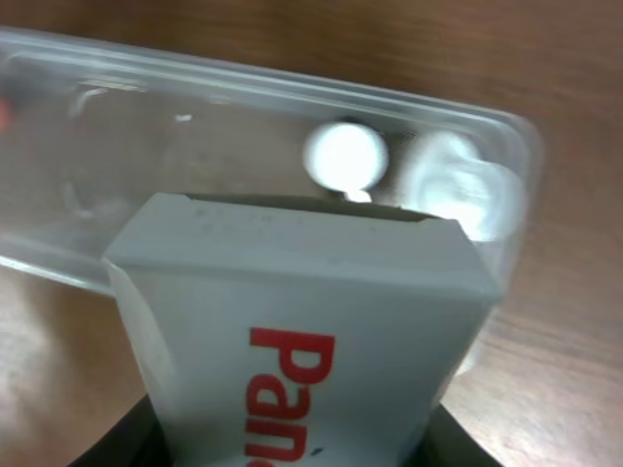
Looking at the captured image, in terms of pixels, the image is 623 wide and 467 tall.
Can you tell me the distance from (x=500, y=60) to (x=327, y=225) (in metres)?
0.277

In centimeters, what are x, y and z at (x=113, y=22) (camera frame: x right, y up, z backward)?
(-15.0, 16.1, -30.4)

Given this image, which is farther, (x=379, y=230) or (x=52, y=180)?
(x=52, y=180)

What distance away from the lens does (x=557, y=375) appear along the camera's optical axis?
1.035 feet

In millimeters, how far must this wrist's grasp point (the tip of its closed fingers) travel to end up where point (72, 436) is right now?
379

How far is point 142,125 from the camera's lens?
314 mm

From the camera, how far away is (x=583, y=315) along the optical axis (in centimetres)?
30.7

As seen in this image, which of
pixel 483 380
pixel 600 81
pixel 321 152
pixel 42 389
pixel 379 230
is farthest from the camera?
pixel 42 389

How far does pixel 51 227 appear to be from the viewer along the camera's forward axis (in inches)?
13.21

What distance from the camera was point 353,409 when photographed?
0.062 m

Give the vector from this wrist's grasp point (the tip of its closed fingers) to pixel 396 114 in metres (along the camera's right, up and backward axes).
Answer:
(0.051, 0.093, -0.118)

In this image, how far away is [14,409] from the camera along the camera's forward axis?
1.215 ft

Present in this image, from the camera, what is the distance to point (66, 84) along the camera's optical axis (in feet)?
1.033

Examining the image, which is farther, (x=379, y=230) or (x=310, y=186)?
(x=310, y=186)

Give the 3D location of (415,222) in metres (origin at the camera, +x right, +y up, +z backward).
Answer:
(0.015, 0.002, -0.065)

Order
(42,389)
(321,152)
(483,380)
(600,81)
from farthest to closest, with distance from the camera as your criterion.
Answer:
(42,389)
(483,380)
(600,81)
(321,152)

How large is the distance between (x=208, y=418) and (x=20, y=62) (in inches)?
10.95

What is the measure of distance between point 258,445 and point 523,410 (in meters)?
0.317

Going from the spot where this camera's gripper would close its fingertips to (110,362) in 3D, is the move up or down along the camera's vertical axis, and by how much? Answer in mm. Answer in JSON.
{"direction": "down", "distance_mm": 78}

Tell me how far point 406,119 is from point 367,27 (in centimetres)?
11.2

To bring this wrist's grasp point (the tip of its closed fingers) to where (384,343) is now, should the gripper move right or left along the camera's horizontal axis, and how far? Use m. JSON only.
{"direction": "right", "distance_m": 0.019}

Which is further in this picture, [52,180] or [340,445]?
[52,180]

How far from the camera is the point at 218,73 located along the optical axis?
216mm

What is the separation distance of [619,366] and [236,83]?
1.038 ft

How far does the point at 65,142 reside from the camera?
0.322 metres

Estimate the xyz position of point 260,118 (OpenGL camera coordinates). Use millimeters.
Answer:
(-38, 84, -305)

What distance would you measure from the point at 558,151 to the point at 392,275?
0.945ft
